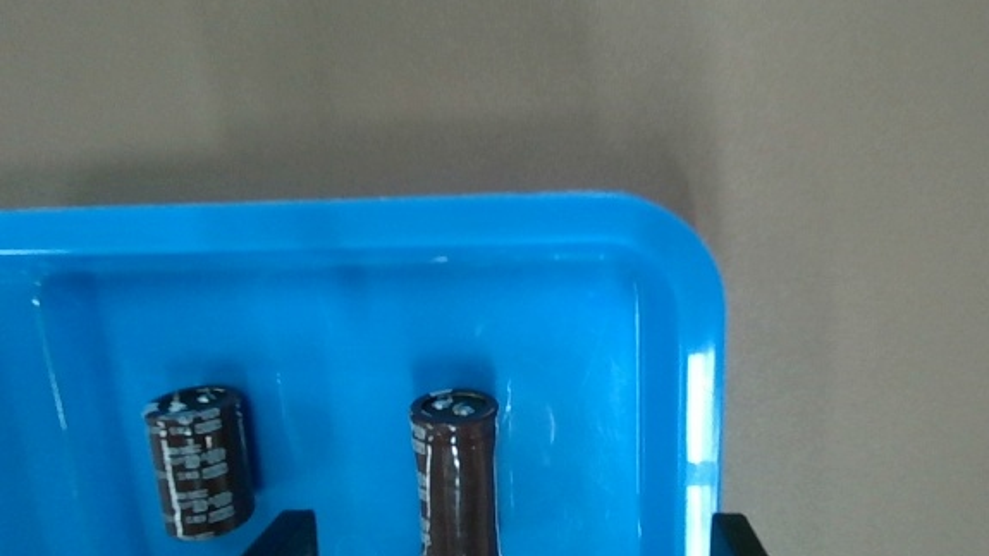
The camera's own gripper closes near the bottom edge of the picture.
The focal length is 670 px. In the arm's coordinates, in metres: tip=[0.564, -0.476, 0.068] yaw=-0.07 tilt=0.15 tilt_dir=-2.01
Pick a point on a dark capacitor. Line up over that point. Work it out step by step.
Dark capacitor: pixel (456, 488)
Going straight down, the gripper lands at: (538, 424)
Gap right in the image ~ -0.024 m
Gap up in the image ~ -0.008 m
Image right, in the arm's axes = (cos(yaw), sin(yaw)) = (cos(-0.07), sin(-0.07)) = (0.998, -0.070)
Image up, in the arm's axes = (-sin(yaw), cos(yaw)) = (0.070, 0.998)
Move = gap right * image right + gap up * image up = -0.024 * (0.998, -0.070) + (-0.008) * (0.070, 0.998) = (-0.025, -0.006) m
Target = tip + move = (0.564, -0.476) + (-0.025, -0.006) = (0.539, -0.482) m
Distance to move = sqrt((-0.025)**2 + (-0.006)**2) = 0.026 m
Already lined up (within 0.02 m)? 0.026 >= 0.02, so no
